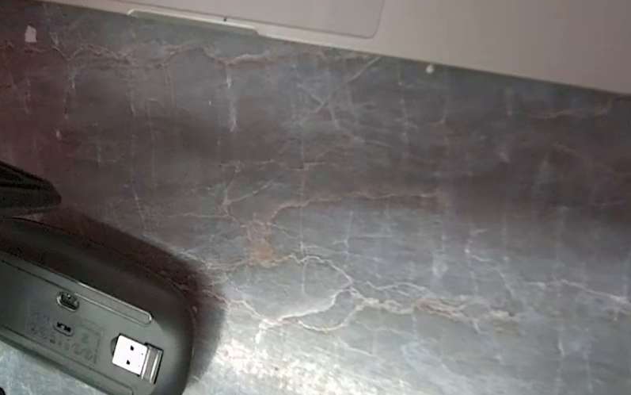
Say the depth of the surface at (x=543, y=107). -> 19.6 cm.
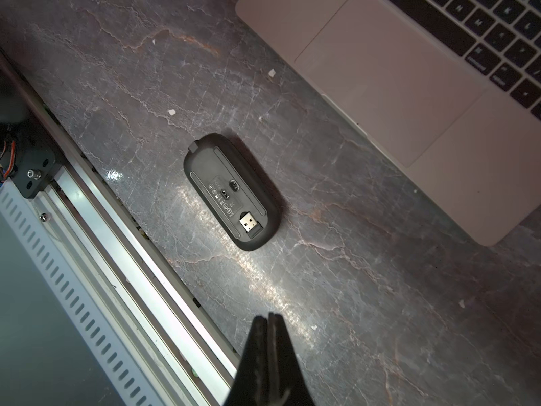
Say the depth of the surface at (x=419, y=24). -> 19.3 cm.
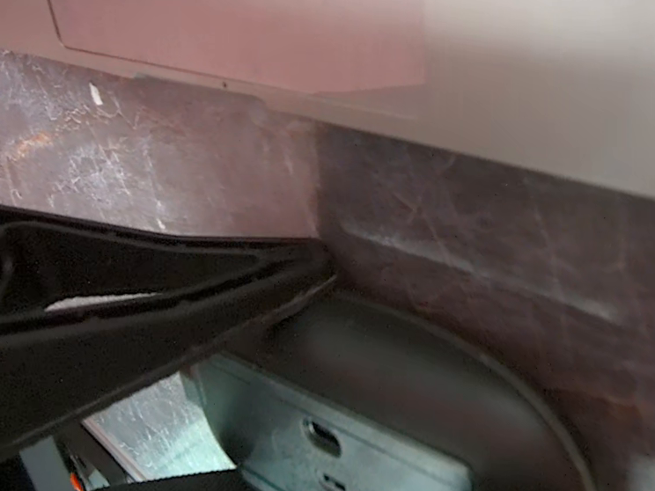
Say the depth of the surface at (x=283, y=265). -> 13.2 cm.
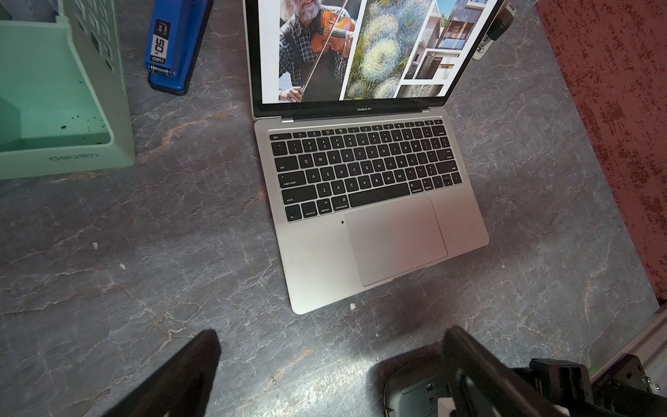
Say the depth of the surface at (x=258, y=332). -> 24.0 cm.
